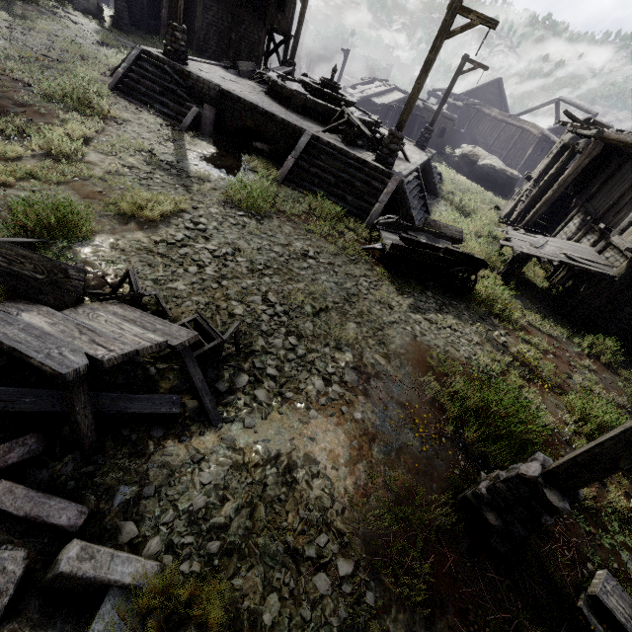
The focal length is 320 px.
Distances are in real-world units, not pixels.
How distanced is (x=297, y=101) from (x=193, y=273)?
11.8 m

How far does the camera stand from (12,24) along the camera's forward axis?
48.3ft

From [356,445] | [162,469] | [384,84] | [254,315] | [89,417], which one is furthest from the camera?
[384,84]

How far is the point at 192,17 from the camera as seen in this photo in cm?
2447

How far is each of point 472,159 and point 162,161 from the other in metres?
27.2

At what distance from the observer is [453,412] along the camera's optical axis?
5.38 m

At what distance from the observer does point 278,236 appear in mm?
8438

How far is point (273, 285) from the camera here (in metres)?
6.71

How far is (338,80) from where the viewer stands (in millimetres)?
33594

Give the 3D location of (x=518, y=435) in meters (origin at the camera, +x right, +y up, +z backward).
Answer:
(3.41, -2.02, -5.32)

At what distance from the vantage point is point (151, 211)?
7051 mm

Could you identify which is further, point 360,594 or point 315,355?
point 315,355

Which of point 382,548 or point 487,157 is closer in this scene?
point 382,548

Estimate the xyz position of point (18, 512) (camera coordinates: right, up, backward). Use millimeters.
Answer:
(-2552, -1680, -2709)

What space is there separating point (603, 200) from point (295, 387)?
16861 millimetres

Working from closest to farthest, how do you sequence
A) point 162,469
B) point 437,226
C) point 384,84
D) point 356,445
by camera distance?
point 162,469 → point 356,445 → point 437,226 → point 384,84

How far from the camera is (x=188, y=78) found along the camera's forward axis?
1259 cm

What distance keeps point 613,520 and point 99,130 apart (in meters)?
15.1

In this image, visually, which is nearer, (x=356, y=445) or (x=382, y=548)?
(x=382, y=548)

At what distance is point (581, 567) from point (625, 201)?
45.8 ft

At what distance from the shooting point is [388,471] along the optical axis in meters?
4.47

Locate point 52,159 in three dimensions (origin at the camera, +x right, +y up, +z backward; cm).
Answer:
(-626, 372, -752)

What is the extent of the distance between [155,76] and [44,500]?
50.8 feet
